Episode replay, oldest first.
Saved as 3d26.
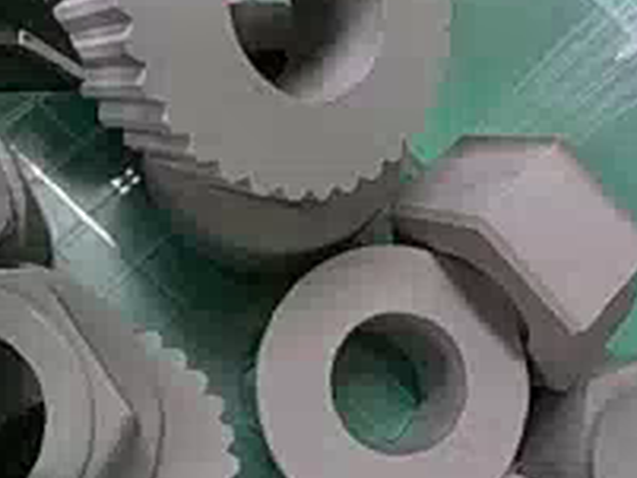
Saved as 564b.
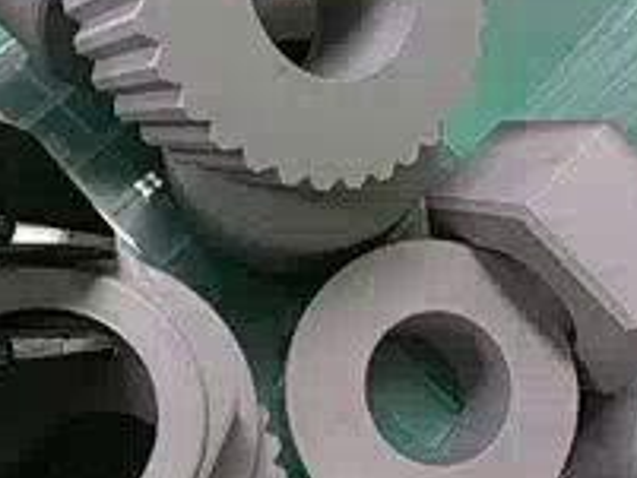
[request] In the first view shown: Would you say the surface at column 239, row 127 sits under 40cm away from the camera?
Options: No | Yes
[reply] Yes
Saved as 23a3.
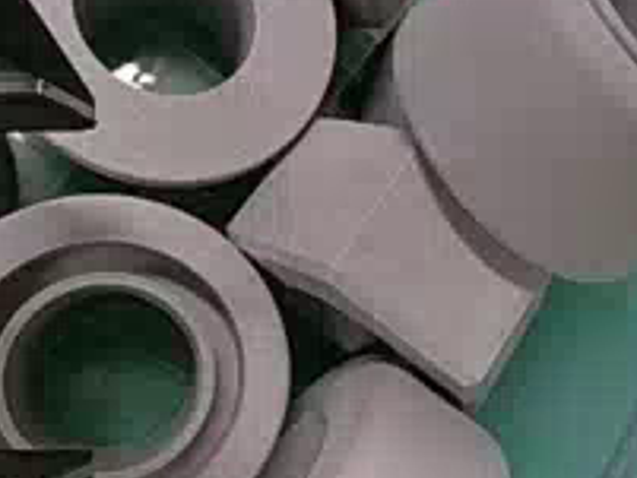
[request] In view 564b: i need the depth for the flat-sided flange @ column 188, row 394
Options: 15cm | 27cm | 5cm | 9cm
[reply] 15cm
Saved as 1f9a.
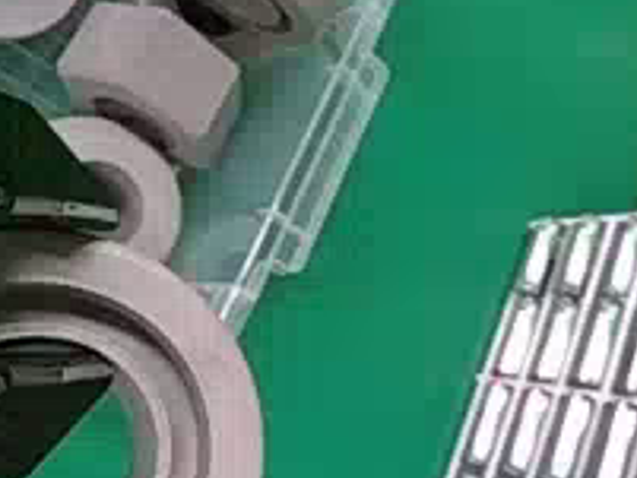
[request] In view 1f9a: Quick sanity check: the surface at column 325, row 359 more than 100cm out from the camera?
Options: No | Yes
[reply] No
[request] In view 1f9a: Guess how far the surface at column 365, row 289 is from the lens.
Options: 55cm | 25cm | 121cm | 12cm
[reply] 55cm
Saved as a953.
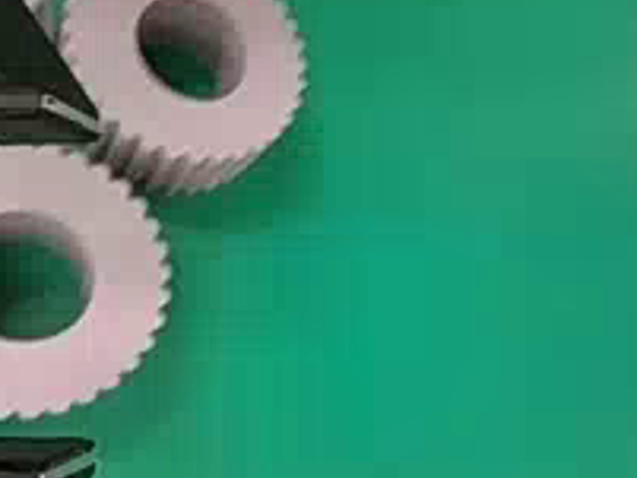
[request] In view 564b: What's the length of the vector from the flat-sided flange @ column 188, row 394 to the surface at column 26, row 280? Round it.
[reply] 4cm
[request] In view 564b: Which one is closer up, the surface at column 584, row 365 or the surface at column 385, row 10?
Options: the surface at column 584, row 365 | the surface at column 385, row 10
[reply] the surface at column 385, row 10
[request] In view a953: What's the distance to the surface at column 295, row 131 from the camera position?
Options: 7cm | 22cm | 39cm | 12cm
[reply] 39cm
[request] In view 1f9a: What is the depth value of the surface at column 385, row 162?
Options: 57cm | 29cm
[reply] 57cm
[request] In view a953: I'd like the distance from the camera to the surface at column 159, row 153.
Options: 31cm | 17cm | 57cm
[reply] 31cm
